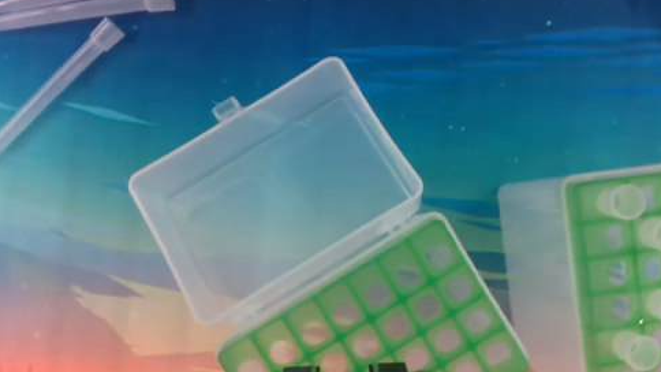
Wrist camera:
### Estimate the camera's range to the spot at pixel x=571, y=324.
29.7 centimetres

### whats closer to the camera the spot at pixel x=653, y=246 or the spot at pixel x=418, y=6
the spot at pixel x=653, y=246

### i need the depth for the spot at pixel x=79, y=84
41.4 centimetres

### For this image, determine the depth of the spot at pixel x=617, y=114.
41.7 centimetres

